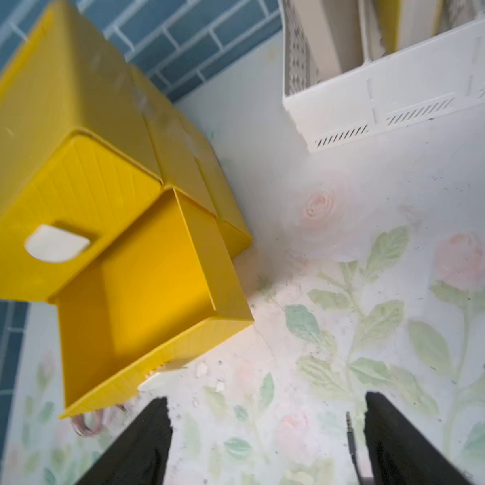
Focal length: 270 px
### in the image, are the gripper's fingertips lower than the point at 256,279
Yes.

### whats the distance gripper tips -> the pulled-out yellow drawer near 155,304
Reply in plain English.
Distance is 9.4 inches.

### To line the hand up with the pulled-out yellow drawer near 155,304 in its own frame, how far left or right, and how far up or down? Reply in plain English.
Shift 4.6 inches left and 3.8 inches down.

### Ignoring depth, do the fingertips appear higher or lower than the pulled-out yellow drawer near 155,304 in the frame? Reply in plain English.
The fingertips are lower in the frame.

